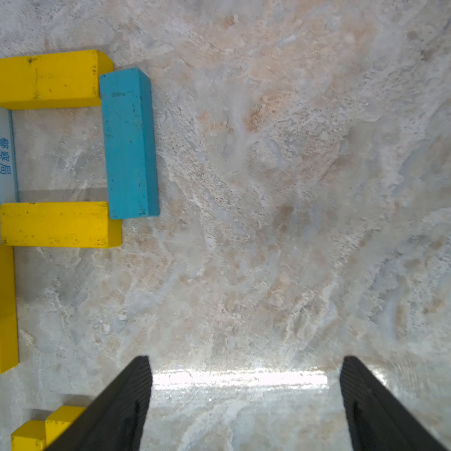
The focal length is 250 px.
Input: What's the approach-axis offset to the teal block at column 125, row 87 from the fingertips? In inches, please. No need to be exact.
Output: ~5 in
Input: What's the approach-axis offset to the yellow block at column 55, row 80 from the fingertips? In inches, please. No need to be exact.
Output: ~5 in
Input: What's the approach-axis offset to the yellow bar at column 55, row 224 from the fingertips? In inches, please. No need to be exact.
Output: ~4 in
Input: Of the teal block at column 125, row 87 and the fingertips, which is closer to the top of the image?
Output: The teal block at column 125, row 87
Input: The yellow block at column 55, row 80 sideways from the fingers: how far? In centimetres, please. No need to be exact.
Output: Left 14 cm
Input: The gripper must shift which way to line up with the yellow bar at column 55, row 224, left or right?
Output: Left
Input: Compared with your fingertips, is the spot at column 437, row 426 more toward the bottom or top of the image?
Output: Bottom
